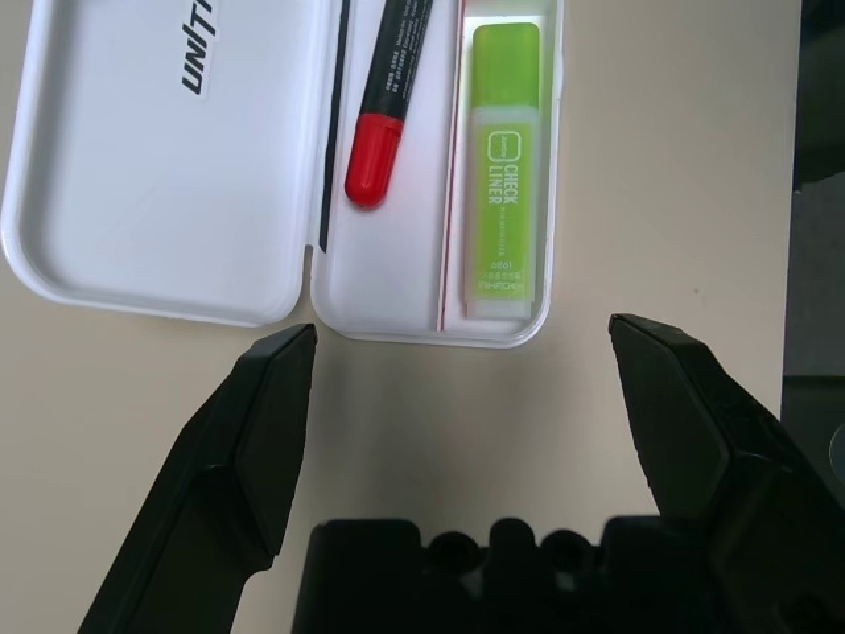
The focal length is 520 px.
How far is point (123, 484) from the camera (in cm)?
20.3
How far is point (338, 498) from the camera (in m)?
0.19
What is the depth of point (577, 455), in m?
0.19
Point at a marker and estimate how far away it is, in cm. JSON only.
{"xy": [403, 27], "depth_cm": 19.8}
